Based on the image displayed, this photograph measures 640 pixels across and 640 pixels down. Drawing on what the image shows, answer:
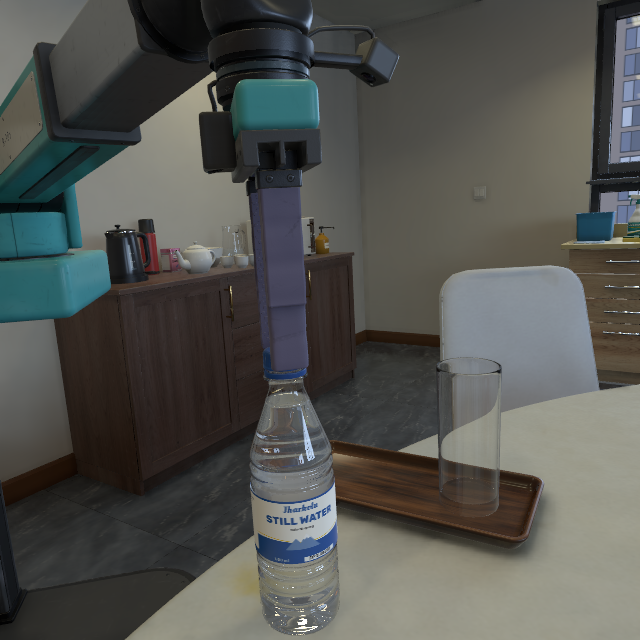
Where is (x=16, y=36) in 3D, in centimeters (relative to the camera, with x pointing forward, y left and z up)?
(209.1, 119.0, 111.2)

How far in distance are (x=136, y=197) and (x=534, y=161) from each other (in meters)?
2.674

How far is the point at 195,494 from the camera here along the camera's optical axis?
2.163 meters

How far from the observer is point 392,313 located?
14.807 feet

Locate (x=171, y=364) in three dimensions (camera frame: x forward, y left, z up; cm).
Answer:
(224.9, 62.6, -18.8)

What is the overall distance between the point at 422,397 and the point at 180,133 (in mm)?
2003

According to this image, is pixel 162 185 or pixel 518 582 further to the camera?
pixel 162 185

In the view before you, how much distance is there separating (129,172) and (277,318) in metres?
2.488

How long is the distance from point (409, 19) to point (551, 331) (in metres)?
3.493

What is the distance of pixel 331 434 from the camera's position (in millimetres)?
2692

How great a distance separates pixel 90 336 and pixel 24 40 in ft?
3.945

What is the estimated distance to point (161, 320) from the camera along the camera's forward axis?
2190 millimetres

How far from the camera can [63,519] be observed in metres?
2.027

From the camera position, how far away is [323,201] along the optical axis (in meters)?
4.002

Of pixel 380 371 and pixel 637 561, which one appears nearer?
pixel 637 561

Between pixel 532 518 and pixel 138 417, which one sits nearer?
pixel 532 518

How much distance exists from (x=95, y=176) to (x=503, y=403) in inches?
79.64

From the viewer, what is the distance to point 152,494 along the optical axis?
2.182 meters

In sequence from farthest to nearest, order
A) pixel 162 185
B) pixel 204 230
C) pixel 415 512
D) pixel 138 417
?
1. pixel 204 230
2. pixel 162 185
3. pixel 138 417
4. pixel 415 512

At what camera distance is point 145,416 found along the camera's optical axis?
2140 millimetres

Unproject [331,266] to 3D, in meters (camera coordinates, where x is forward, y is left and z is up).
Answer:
(3.261, -0.070, 0.327)

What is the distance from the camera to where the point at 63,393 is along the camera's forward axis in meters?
2.341

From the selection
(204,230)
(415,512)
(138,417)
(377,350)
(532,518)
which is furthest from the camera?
(377,350)
